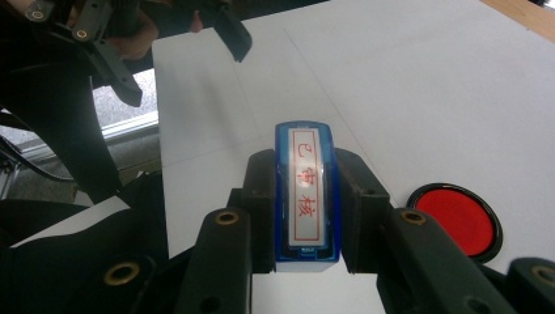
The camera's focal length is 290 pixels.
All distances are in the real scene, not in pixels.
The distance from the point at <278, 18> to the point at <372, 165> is 11.9 inches.
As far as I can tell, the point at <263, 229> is 3.1 inches from the camera.
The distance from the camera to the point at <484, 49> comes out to 14.2 inches.
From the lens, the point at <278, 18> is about 17.7 inches away.
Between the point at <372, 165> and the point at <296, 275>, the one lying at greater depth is the point at <372, 165>.
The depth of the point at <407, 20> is 16.4 inches.
